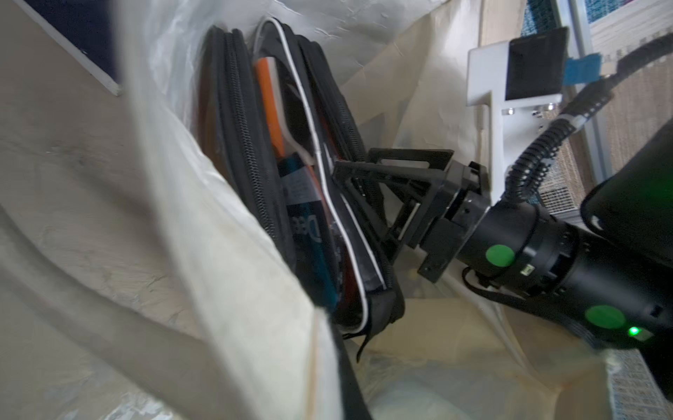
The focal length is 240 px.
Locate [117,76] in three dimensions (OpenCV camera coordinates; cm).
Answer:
(-20.6, -11.9, 23.2)

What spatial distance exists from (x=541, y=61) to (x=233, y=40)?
0.21 metres

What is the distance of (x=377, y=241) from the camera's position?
0.19 metres

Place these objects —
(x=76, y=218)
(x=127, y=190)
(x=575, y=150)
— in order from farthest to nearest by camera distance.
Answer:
(x=575, y=150) > (x=127, y=190) > (x=76, y=218)

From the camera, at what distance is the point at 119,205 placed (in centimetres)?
21.1

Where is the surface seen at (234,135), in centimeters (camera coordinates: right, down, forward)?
(-6.5, -4.6, 16.6)

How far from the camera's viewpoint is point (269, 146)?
175 millimetres

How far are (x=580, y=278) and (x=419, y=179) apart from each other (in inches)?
4.43

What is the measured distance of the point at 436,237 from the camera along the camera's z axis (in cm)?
15.9

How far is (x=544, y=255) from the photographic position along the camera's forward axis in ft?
0.50

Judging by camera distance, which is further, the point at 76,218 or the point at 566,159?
the point at 566,159

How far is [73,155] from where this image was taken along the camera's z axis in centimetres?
20.0

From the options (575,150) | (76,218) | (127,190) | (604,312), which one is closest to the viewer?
(604,312)

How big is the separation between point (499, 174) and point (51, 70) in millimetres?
368

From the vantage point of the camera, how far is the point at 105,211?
20.4 cm

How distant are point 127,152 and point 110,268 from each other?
0.10m

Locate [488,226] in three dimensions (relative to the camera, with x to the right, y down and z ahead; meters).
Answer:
(0.111, 0.014, 0.161)

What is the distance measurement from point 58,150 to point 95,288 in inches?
4.45

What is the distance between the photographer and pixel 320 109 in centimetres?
20.4

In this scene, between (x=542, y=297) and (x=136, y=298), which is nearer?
(x=542, y=297)

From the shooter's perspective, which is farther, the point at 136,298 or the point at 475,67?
the point at 136,298

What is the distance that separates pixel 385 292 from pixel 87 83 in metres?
0.33

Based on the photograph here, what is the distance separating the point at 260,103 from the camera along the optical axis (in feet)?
0.57
